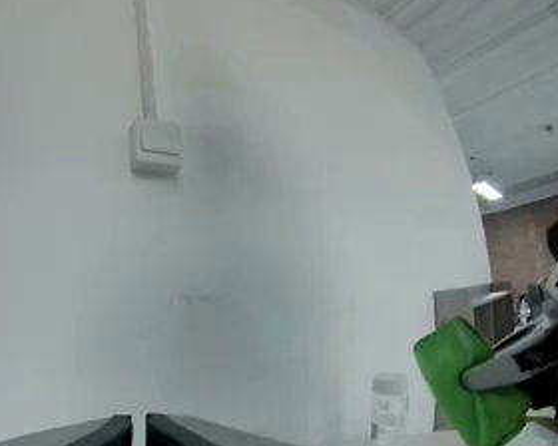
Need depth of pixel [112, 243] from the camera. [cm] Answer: 42.1cm
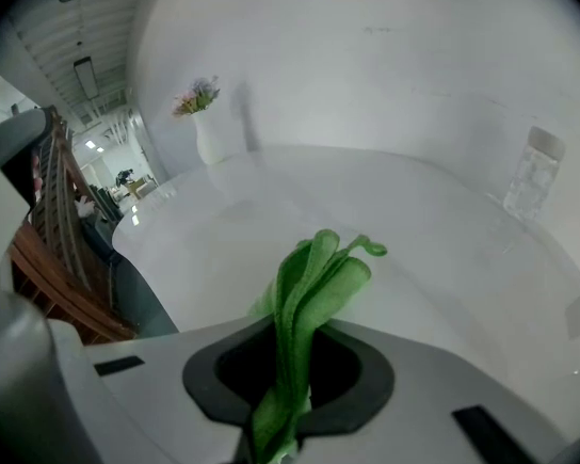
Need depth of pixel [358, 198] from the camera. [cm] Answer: 23.5cm
